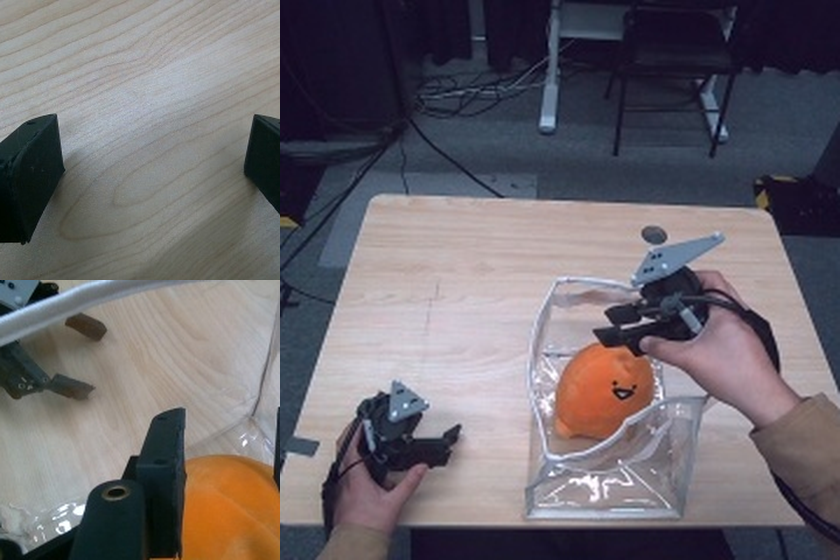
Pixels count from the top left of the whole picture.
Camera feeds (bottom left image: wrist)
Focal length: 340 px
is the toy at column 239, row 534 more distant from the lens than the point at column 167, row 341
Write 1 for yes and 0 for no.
0
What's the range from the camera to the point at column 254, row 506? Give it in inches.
6.1 in
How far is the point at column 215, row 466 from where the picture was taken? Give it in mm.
180 mm
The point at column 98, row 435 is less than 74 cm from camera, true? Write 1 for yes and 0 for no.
1
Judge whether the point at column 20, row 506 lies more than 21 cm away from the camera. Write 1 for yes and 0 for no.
1
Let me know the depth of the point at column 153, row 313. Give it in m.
0.395 m
